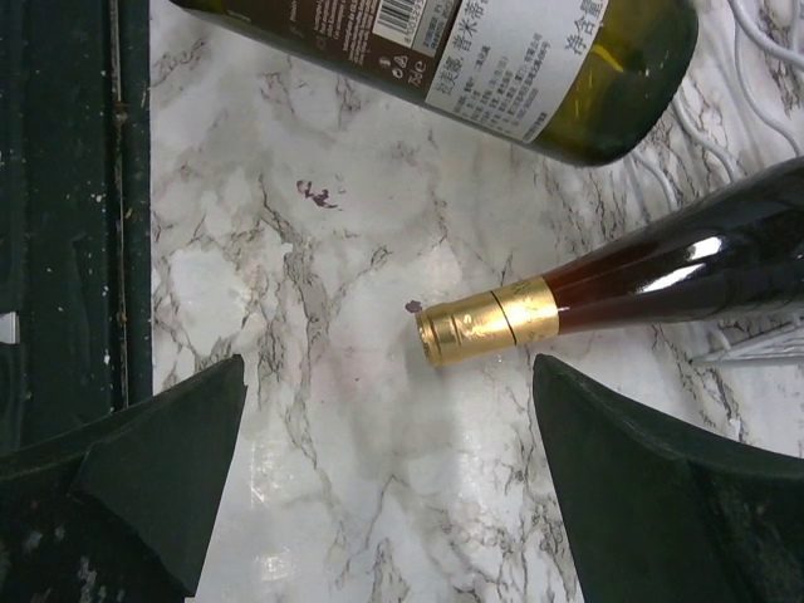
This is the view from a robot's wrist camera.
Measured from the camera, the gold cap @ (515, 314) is 22.2 cm away.
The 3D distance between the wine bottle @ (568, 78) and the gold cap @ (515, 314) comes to 9.9 cm.
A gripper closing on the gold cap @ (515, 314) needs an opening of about 2.6 cm.
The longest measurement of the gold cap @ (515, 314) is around 6.2 cm.
